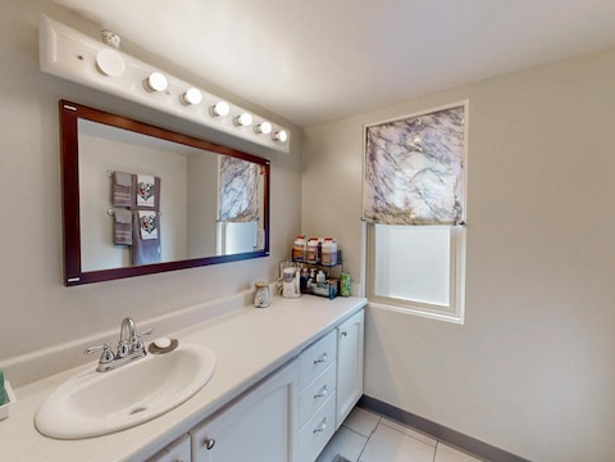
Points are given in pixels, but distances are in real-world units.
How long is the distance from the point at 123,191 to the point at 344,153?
4.74ft

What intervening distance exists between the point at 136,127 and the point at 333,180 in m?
1.32

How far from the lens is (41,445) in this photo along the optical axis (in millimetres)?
608

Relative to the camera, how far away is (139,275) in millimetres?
1134

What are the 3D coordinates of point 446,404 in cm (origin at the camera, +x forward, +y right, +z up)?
(163, 83, -104)

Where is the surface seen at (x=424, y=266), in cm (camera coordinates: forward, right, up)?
(180, 77, -23)

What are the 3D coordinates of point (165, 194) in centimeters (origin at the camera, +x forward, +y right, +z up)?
(124, -69, 18)

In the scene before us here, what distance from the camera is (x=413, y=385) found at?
5.68 feet

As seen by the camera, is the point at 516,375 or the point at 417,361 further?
the point at 417,361

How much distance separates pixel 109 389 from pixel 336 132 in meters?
1.94

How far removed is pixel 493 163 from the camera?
4.84ft

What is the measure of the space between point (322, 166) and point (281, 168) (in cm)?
33

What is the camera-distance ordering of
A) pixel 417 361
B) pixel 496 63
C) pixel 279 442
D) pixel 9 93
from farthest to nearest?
pixel 417 361, pixel 496 63, pixel 279 442, pixel 9 93

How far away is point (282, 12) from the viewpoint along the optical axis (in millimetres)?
970

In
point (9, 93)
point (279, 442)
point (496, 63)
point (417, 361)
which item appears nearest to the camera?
point (9, 93)

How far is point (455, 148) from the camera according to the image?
1.59 meters

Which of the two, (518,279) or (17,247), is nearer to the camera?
(17,247)

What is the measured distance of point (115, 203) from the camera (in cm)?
106

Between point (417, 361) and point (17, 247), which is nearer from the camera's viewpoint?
point (17, 247)

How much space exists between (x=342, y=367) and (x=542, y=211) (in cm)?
135

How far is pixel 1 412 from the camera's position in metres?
0.68

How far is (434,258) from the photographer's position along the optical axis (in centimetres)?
176

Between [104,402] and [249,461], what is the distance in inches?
22.1
